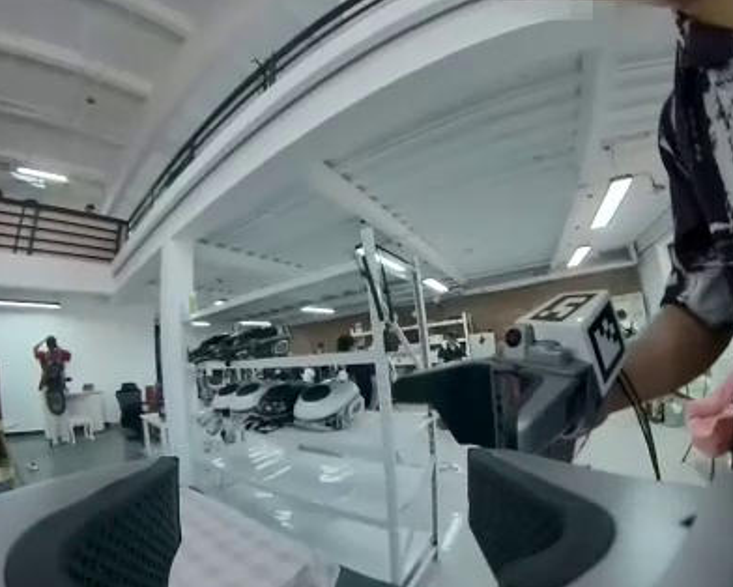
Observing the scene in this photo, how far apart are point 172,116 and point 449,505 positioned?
6056mm

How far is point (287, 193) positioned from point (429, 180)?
131.7cm

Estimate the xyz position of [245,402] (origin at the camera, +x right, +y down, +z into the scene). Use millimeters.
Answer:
(-792, 726, 1675)

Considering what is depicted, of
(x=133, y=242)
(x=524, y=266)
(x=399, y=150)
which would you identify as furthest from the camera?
(x=524, y=266)

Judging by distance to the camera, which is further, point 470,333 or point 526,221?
point 470,333

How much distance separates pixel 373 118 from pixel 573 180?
2.396m

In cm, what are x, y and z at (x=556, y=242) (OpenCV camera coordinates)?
(314.0, -88.4, 433.8)

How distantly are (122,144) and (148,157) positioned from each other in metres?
1.138

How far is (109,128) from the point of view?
3.689m

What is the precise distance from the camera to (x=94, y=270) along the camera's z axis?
322.7cm

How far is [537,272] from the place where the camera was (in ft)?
18.042

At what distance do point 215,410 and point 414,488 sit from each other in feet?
4.976

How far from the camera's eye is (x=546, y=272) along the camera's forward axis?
5433mm

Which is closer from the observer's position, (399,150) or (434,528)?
(434,528)

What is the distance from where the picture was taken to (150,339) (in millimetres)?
4368

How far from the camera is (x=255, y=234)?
3165 mm

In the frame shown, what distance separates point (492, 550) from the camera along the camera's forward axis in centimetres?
6.4

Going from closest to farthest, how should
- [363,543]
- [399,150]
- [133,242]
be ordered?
[363,543], [399,150], [133,242]

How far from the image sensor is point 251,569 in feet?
1.304

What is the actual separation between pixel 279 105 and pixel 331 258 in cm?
280.6

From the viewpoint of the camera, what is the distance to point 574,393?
0.177m

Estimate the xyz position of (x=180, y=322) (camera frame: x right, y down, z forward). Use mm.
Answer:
(-1646, 236, 2175)
